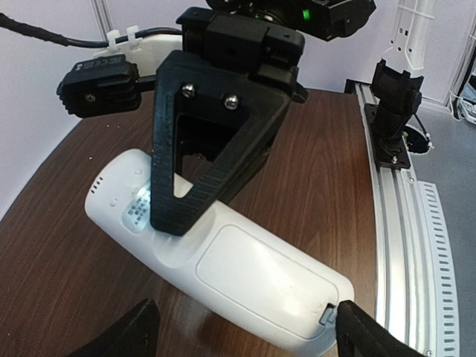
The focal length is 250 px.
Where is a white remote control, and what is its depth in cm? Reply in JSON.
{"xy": [250, 277], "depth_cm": 9.5}
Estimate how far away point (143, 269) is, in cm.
30.0
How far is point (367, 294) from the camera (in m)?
0.260
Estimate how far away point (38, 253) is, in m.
0.314
